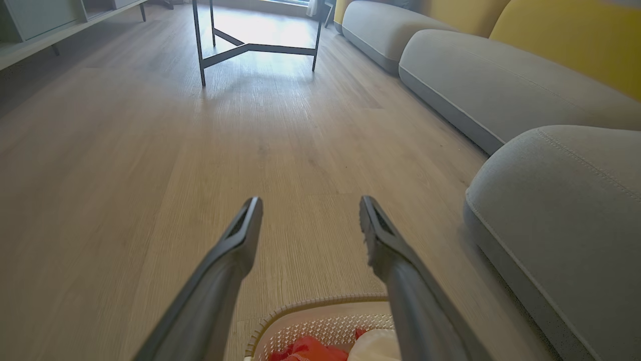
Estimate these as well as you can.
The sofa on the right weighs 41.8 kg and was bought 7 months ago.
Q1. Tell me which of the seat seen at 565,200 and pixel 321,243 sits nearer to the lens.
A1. The seat seen at 565,200

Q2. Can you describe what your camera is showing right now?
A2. Two gripper fingers reach over a light container holding red and white items, on a wood-look floor with a grey and yellow sofa on the right and dark metal legs further back.

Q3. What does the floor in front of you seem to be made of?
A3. Light wood or wood-look planks

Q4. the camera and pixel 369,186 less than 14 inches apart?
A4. No

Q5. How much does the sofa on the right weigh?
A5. 41.8 kg

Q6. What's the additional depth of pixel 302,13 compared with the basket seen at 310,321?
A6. 116.0 inches

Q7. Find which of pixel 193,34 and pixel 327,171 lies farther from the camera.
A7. Pixel 193,34

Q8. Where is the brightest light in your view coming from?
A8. The far end of the room

